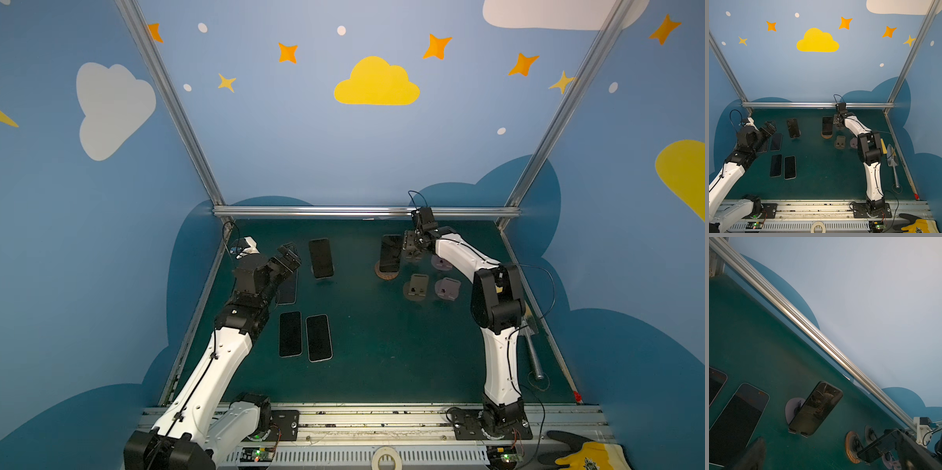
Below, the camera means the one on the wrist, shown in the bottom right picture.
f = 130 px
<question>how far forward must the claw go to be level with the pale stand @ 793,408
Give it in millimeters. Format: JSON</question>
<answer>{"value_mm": 216}</answer>
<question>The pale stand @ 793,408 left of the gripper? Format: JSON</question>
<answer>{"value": true}</answer>
